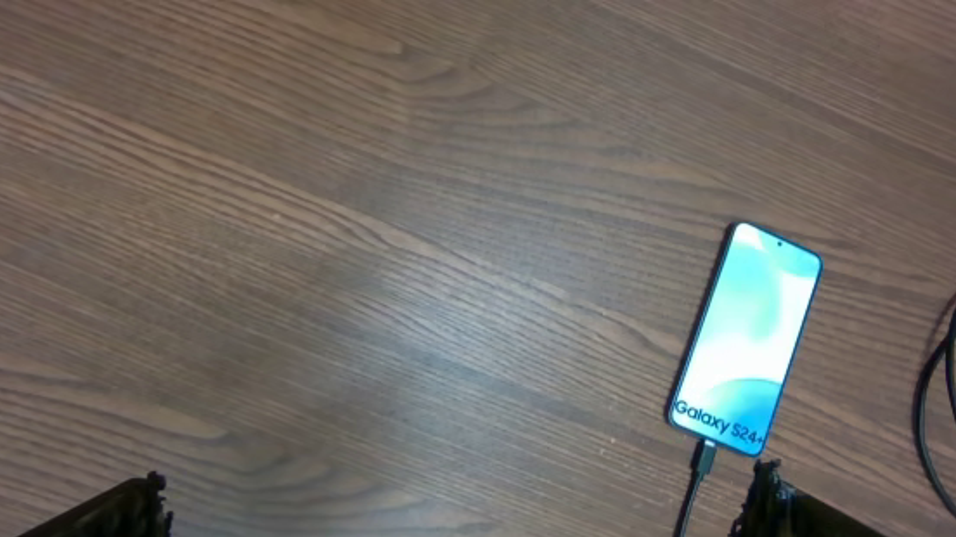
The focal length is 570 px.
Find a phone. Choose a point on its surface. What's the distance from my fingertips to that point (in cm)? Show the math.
Where the fingertips would meet: pixel (432, 512), depth: about 9.5 cm
Phone: pixel (745, 338), depth: about 39.9 cm
Forward = object depth - fingertip depth = 39.9 - 9.5 = 30.4 cm
Right of the fingertips: about 22.0 cm
Down from the fingertips: about -1.5 cm
Total distance = sqrt(forward^2 + right^2 + down^2) = sqrt(30.4^2 + 22.0^2 + (-1.5)^2) = 37.6 cm
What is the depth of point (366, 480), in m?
0.364
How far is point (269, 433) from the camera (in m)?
0.357
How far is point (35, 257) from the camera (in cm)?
34.5
